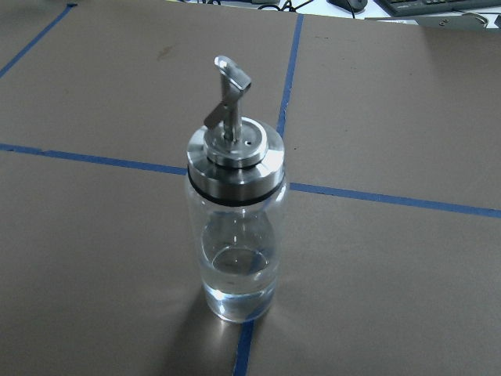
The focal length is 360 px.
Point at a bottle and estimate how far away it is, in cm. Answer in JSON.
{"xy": [236, 186], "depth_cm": 18.2}
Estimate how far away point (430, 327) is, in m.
0.30
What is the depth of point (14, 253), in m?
0.33
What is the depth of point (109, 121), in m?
0.45
